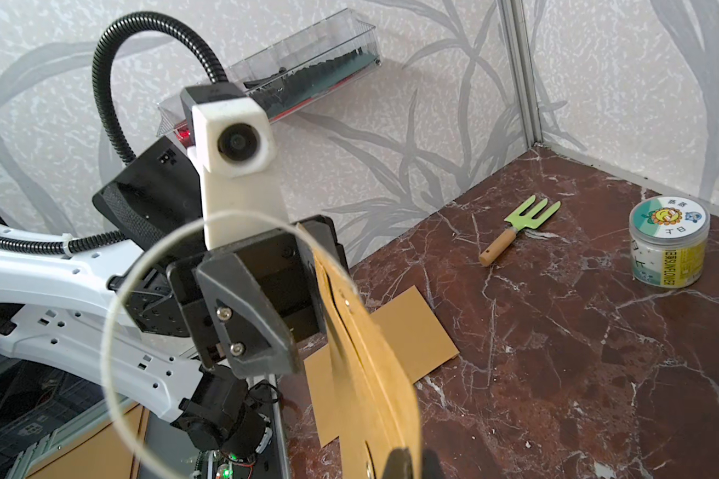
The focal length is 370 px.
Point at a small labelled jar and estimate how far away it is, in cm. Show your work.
Position in the image: (668, 220)
Opposite edges: (669, 196), (669, 287)
Size in pixels = 287 - 196 = 91 px
Physical size ≈ 11.2 cm
Distance from the camera = focal length · physical size / size in pixels = 370 · 11.2 / 91 = 45.5 cm
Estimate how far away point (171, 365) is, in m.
0.456
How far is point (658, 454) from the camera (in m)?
0.377
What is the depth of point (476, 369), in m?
0.519
